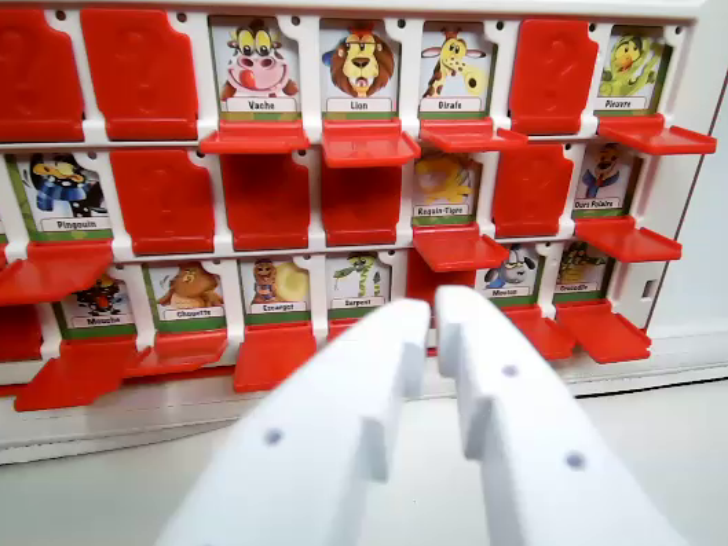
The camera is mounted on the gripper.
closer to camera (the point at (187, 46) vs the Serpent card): point at (187, 46)
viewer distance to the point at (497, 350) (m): 0.08
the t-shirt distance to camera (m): Not found.
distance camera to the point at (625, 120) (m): 0.16
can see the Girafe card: Y.
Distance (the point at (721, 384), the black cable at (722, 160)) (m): Not in view.
